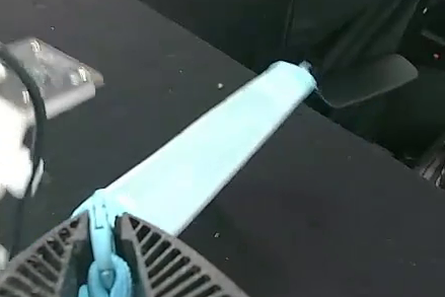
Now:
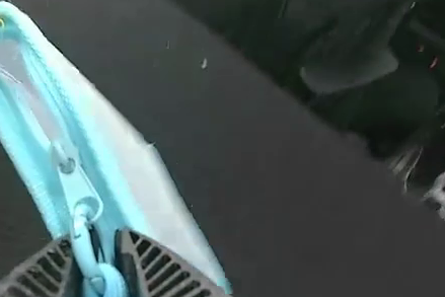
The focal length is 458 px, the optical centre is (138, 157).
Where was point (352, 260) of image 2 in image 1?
out of view
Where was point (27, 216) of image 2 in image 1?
hidden
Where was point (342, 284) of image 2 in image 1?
out of view
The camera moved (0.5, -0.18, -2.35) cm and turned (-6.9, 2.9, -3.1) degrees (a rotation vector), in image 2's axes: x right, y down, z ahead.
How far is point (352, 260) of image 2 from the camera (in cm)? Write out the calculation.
Match in image 1: out of view, so can't triangulate
Depth by eye ≈ 35.2 cm
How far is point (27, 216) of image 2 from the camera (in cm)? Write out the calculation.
Match in image 1: hidden, so can't triangulate
Depth by eye ≈ 30.6 cm
